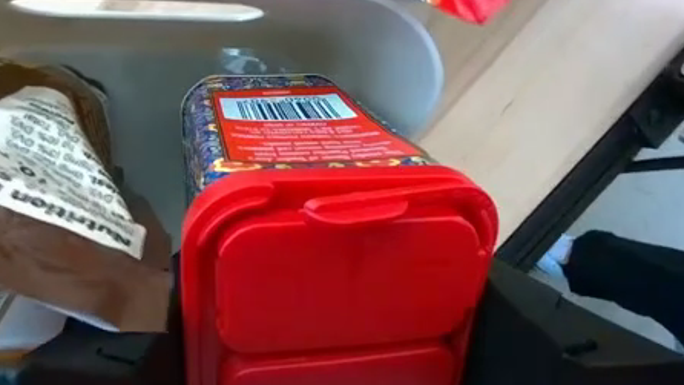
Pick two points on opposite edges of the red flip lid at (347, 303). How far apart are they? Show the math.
Actual span ≈ 4.3 cm
Opposite edges: (181, 303), (477, 303)
Apparent span = 477 − 181 = 296 px
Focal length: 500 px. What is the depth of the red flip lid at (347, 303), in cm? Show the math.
Distance = focal length × actual span / apparent span = 500 × 4.3 / 296 = 7.3 cm
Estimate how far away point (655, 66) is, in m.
0.219
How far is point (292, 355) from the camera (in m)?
0.071
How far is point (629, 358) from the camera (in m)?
0.057
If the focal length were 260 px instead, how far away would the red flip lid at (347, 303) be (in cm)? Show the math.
Distance = focal length × actual span / apparent span = 260 × 4.3 / 296 = 3.8 cm
